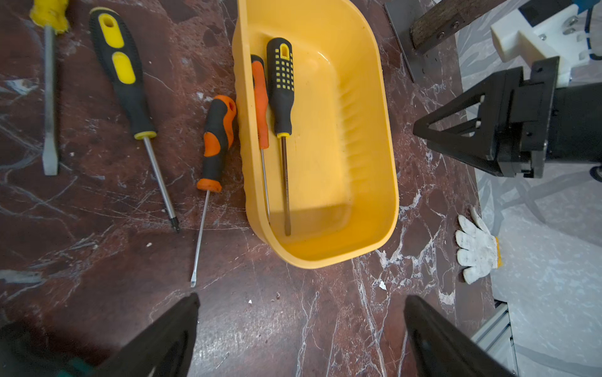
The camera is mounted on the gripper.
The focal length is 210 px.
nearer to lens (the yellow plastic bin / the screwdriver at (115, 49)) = screwdriver
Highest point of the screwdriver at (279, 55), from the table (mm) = 32
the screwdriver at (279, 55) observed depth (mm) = 211
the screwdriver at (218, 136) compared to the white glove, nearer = screwdriver
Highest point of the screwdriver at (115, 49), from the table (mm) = 26
